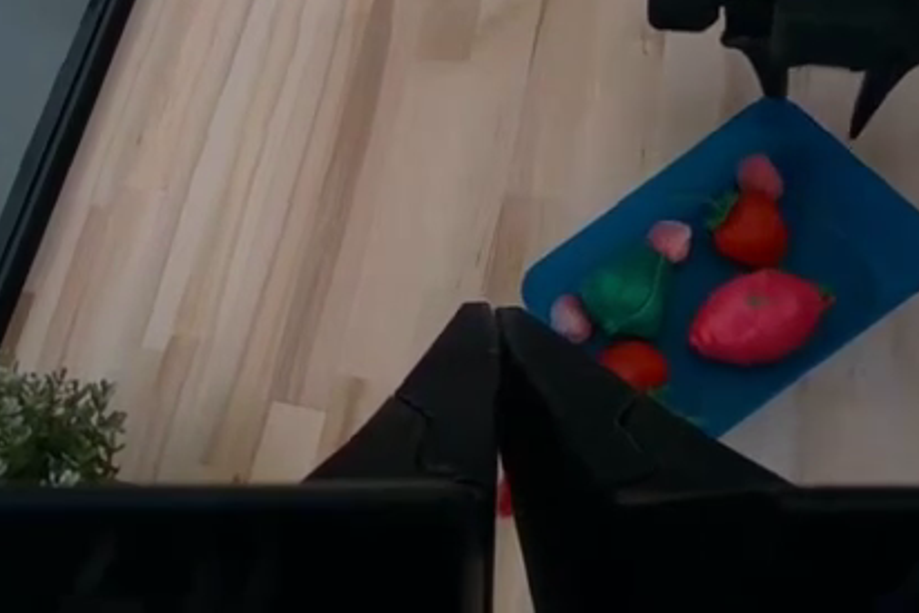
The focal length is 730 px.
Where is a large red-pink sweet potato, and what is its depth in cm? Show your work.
Pixel: (757, 315)
Opposite edges: (711, 295), (804, 345)
Apparent size = sqrt((804 - 711)^2 + (345 - 295)^2) = 106 px
Real size: about 5.4 cm
Depth = focal length * real size / apparent size = 730 * 5.4 / 106 = 37.2 cm
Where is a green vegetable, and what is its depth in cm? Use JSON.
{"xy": [625, 293], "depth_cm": 40.7}
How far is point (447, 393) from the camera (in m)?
0.076
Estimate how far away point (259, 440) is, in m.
0.483
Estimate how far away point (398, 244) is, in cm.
50.7
